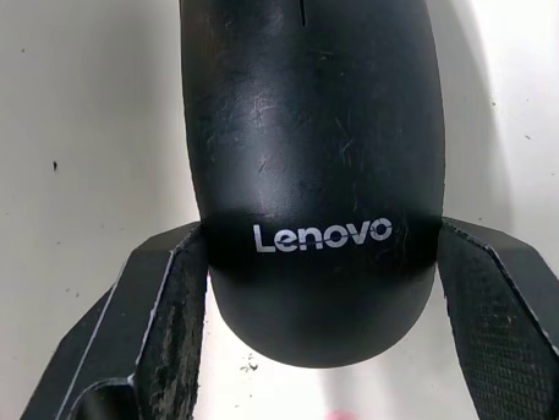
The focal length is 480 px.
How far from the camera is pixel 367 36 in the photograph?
3.61 inches

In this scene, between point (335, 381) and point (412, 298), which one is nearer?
point (412, 298)

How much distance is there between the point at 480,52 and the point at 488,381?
0.293 ft

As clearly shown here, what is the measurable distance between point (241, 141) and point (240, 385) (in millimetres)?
65

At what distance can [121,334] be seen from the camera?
6.1 cm

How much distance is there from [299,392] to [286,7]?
89 millimetres

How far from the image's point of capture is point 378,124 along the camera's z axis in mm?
89

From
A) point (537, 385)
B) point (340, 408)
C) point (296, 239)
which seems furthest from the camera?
point (340, 408)

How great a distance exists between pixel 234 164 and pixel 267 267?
0.78 inches

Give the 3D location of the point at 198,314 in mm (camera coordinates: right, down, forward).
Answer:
(-14, 19, 86)

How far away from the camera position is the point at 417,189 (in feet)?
0.30

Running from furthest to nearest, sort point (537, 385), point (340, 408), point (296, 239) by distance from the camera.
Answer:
point (340, 408), point (296, 239), point (537, 385)

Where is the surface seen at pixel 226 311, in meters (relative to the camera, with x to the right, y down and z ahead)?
(-0.011, 0.021, 0.098)

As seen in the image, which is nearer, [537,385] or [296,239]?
[537,385]

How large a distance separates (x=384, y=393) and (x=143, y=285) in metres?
0.08

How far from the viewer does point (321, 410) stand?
0.12 m

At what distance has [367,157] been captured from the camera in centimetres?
8.7

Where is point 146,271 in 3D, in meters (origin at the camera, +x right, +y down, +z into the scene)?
(-0.020, 0.009, 0.072)

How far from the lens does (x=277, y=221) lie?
0.09 metres

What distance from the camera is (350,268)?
8.6cm

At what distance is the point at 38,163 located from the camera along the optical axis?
123 mm

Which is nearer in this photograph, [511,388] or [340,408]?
[511,388]

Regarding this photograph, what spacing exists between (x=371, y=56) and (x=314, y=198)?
0.098 ft
